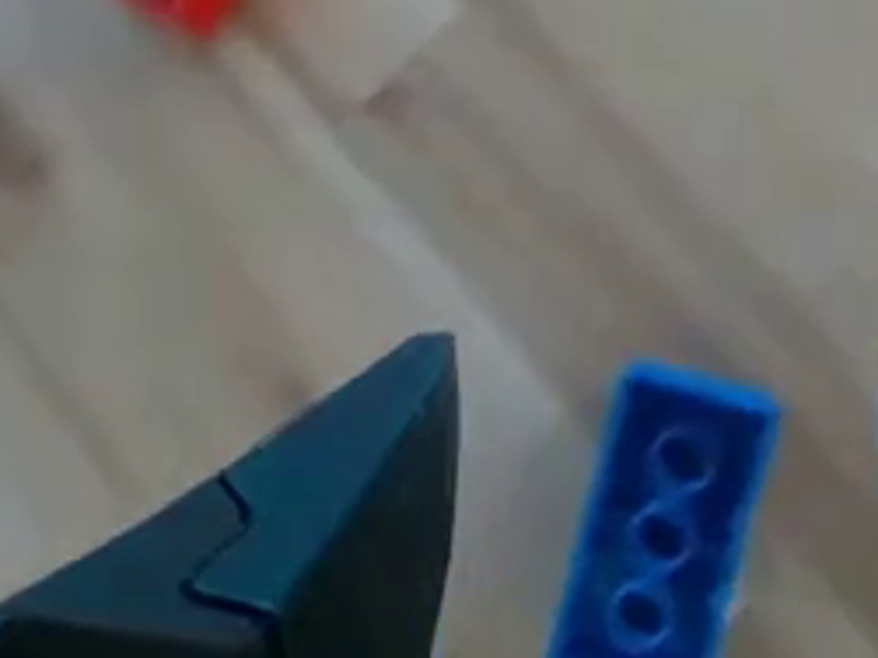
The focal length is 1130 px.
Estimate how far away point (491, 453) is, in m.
0.258
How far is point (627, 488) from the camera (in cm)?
23.6
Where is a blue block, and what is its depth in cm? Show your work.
Pixel: (659, 533)
Opposite edges: (583, 519), (742, 560)
Span in the image = sqrt((742 - 583)**2 + (560 - 519)**2) = 164 px
Physical span ~ 3.4 cm
Distance from the camera = focal length * physical span / span in the image = 1130 * 3.4 / 164 = 23.4 cm
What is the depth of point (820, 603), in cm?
24.7
